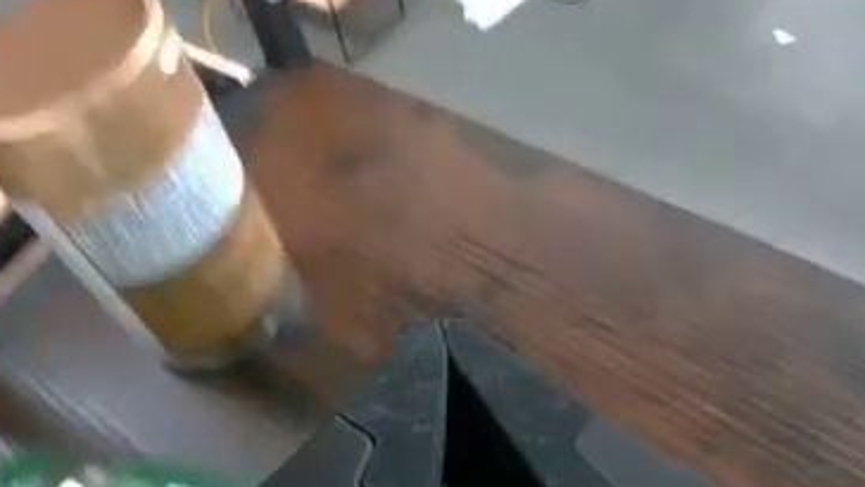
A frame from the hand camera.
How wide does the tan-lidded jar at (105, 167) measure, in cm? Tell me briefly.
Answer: Just about 5.3 cm.
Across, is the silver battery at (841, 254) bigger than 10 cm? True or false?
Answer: This photo doesn't show any silver battery.
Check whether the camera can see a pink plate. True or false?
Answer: false
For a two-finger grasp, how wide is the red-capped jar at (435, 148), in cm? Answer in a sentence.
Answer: This image doesn't seem to have a red-capped jar in it.
